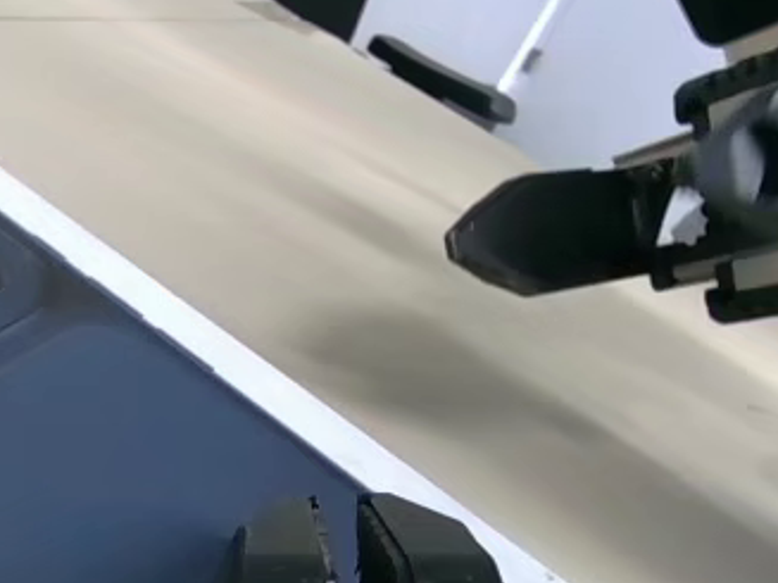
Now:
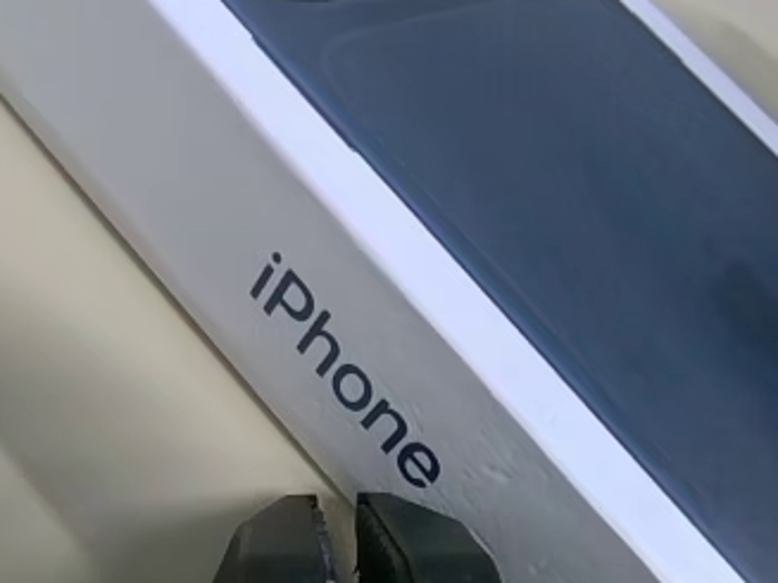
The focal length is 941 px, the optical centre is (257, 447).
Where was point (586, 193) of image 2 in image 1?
[122, 544]
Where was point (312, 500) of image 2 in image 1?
on the gripper
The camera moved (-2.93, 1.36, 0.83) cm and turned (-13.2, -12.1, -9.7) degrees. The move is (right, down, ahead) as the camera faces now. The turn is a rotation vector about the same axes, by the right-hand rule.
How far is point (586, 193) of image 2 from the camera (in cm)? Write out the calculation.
In image 1: (122, 544)
Lens distortion: small
With the camera's turn undone = (122, 544) rotated by (13.2, 12.1, 9.7) degrees = (326, 319)
Parallax in x = 326 - 586 = -260 px
Pixels from centre = 326 - 257 = 69 px
Depth = (focal length × move right - pixels from centre × move ahead) / parallax = (941 × (-2.93) - 69 × 0.83) / (-260) = (-2757.13 - 57.27) / (-260) = -2814.4 / (-260) = 10.8 cm
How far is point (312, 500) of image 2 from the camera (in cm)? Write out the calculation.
In image 1: it moves with the camera, so can't triangulate
Depth ≈ 10.1 cm
